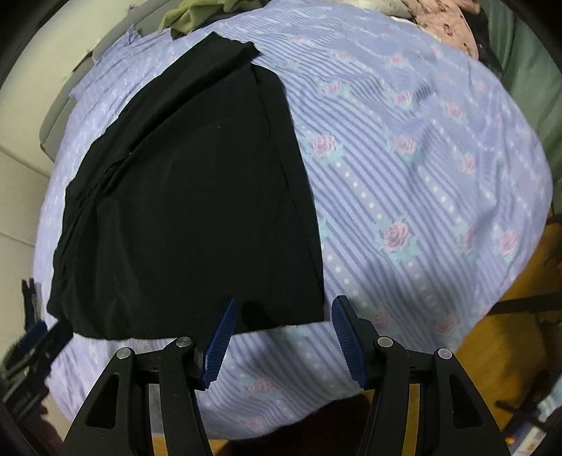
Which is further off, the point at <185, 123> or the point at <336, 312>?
point at <185, 123>
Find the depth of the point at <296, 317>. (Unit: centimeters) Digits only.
14
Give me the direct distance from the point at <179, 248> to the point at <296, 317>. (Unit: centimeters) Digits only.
11
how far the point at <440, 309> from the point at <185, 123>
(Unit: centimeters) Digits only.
31
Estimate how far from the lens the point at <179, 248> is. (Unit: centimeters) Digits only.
17
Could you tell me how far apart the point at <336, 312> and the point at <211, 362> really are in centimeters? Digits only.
7
